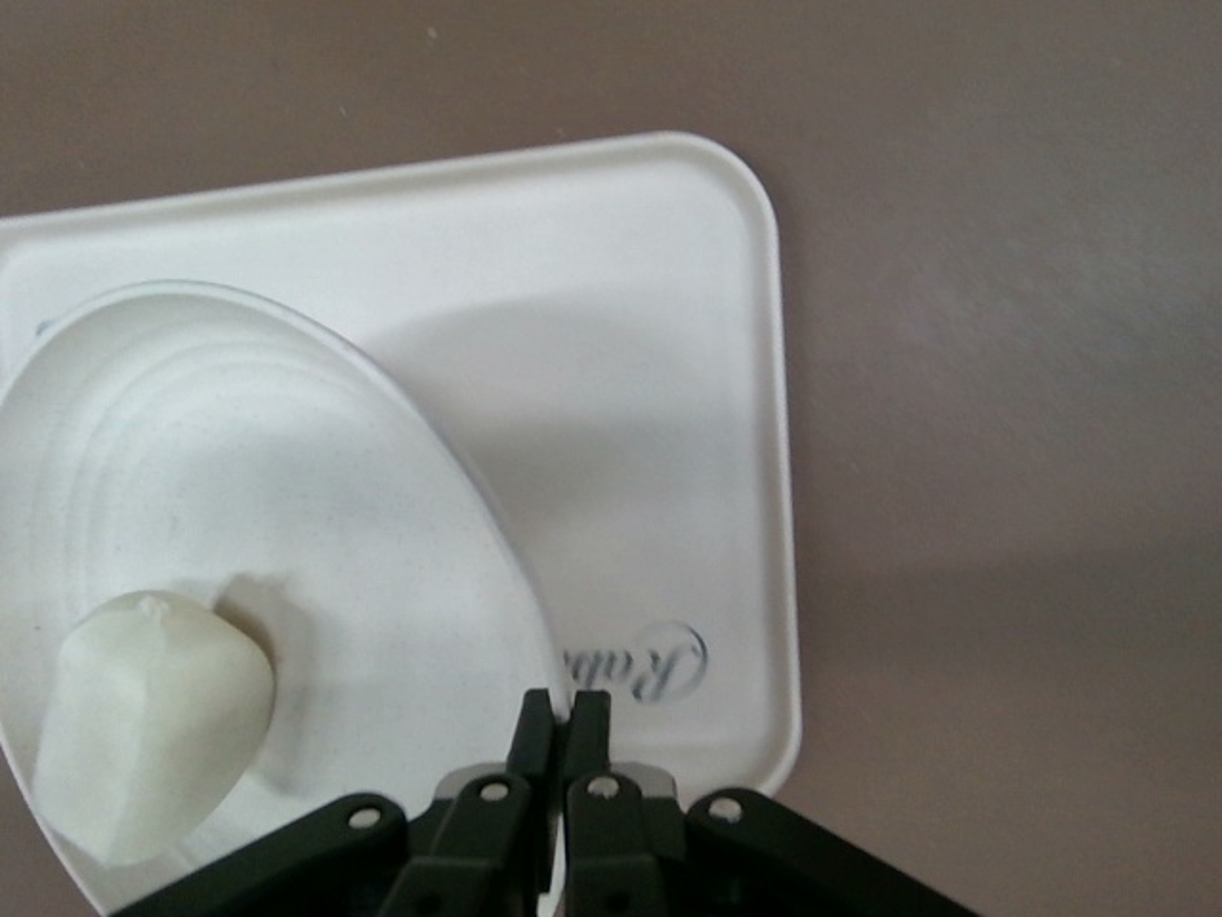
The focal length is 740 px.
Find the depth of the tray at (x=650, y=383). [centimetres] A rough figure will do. 24cm
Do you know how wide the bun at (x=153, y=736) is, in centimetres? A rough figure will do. 5cm
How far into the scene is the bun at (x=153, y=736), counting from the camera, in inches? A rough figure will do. 7in
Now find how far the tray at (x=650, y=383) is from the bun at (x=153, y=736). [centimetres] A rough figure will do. 17cm
